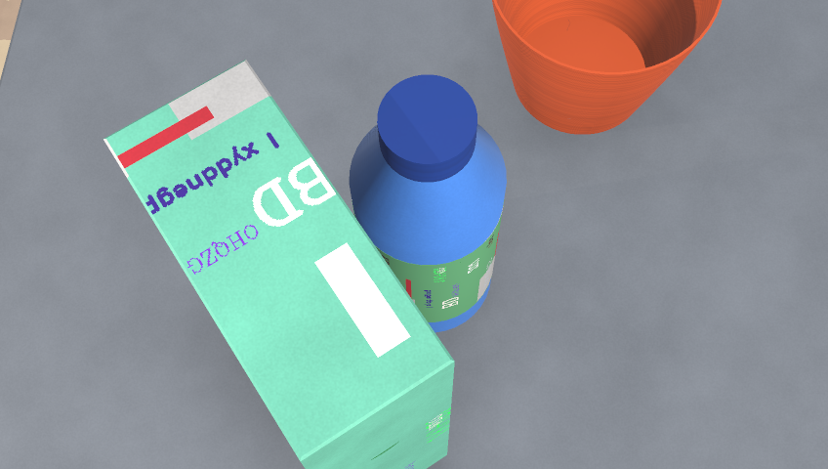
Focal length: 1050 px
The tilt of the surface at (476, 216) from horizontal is 64 deg.
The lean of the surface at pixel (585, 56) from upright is 90 deg.
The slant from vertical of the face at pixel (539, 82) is 11 deg.
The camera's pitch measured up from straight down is 22 deg.
